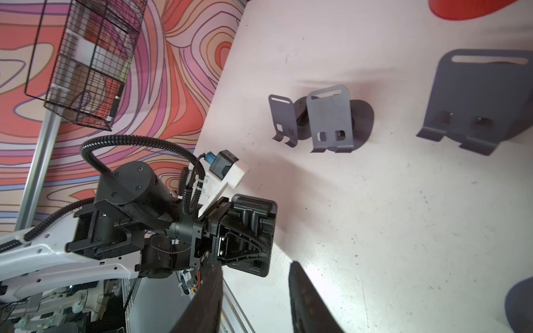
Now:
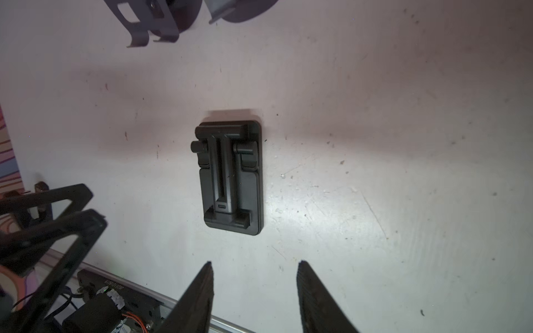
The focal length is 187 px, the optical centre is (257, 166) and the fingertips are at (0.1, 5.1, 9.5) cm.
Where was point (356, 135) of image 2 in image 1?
[370, 244]
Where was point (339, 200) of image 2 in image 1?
[346, 279]
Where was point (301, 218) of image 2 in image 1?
[318, 275]
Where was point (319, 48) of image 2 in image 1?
[366, 184]
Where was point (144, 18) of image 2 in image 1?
[285, 131]
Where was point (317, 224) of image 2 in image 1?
[327, 285]
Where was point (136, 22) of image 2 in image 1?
[281, 131]
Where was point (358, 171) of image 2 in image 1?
[363, 267]
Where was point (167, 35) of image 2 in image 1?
[291, 142]
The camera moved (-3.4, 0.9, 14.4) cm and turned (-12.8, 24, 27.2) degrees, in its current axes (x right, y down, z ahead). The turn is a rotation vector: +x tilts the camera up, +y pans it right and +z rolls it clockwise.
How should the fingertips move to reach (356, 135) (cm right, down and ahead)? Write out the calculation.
Match in image 1: (370, 244)
Lens distortion: small
With the camera's turn undone = (370, 244) rotated by (12.8, -24, -27.2) degrees = (290, 160)
Parallax in x = 290 - 356 = -66 px
Pixels from centre = 290 - 257 = 33 px
Depth = (focal length * move right - pixels from centre * move ahead) / parallax = (187 * (-3.4) - 33 * 14.4) / (-66) = (-635.8 - 475.2) / (-66) = -1111 / (-66) = 16.8 cm
Right of the camera: about 8.9 cm
Down from the camera: about -2.6 cm
From the fingertips = (right, down, depth) - fingertips = (8.9, -2.6, 16.8) - (0.1, 5.1, 9.5) = (8.8, -7.7, 7.3) cm
Between the fingers? no
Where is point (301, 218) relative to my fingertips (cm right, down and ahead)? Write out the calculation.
Match in image 1: (318, 275)
Lens distortion: small, but non-square pixels can throw off triangulation
Depth: about 19.5 cm
Right of the camera: about 4.5 cm
Down from the camera: about 5.1 cm
From the fingertips = (right, down, depth) - fingertips = (4.5, 5.1, 19.5) - (0.1, 5.1, 9.5) = (4.4, 0.0, 10.0) cm
Between the fingers? no
